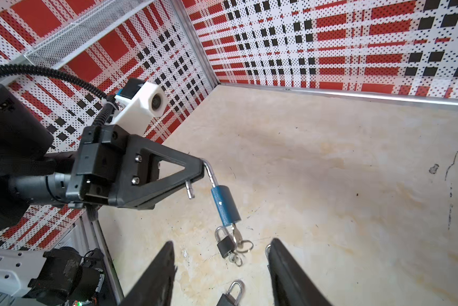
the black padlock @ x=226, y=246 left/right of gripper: right
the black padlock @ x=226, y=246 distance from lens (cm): 37.2
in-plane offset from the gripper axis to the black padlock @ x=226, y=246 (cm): 1.6 to the right, then 24.7 down
